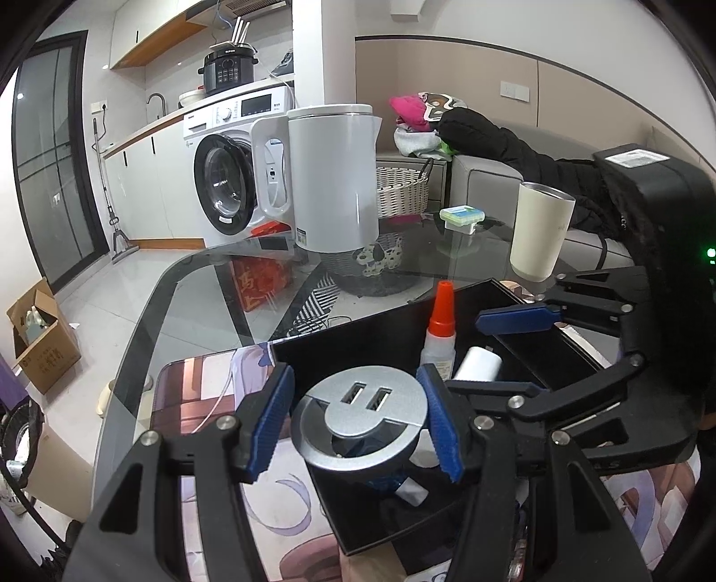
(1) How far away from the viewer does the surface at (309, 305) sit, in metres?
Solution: 0.319 metres
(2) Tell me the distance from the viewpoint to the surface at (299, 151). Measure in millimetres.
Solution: 344 millimetres
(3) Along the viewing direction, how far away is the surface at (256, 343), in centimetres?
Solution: 26.3 centimetres
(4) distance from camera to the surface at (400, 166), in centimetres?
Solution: 110.1 centimetres
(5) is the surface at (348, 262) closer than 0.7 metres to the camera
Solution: yes
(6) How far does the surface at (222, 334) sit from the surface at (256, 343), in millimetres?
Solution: 49 millimetres
